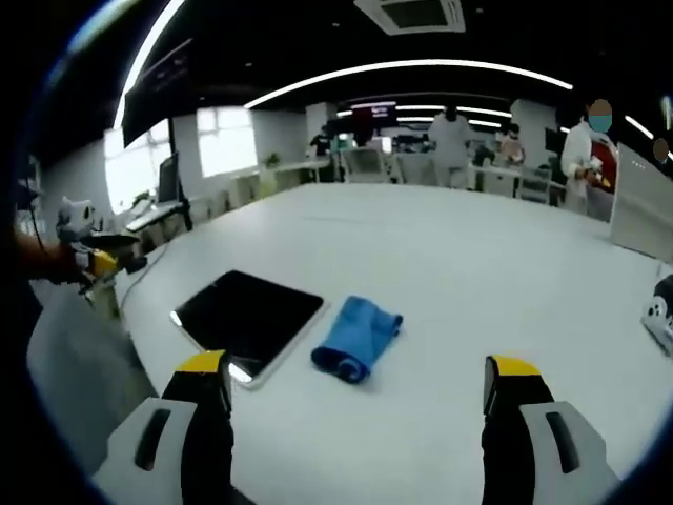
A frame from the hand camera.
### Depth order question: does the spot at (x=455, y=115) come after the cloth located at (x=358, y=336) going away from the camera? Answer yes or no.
yes

